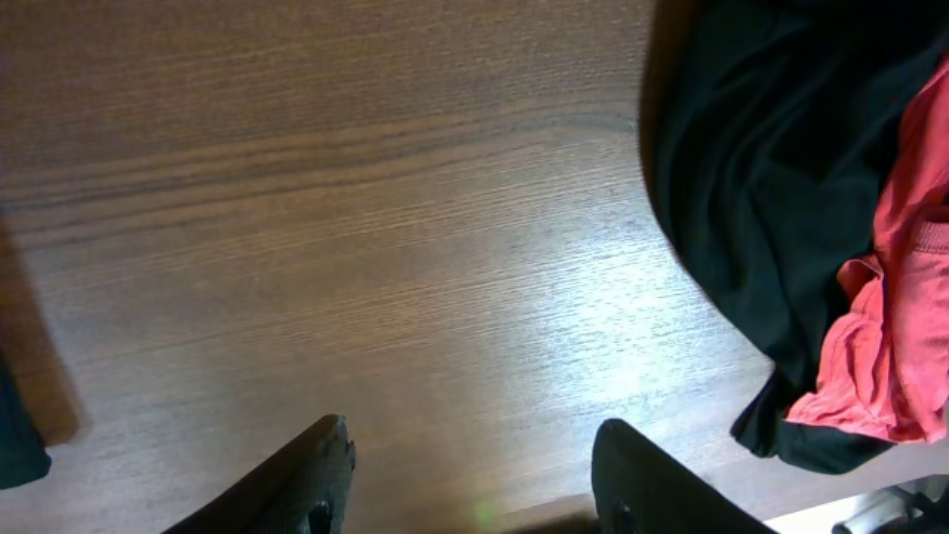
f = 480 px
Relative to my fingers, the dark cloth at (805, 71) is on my right.
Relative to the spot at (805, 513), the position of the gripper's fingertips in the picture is higher.
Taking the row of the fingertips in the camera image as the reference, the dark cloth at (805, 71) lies above it.
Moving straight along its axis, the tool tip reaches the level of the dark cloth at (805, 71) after 183 millimetres.
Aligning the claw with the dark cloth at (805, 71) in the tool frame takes 164 millimetres to the right and 61 millimetres up.
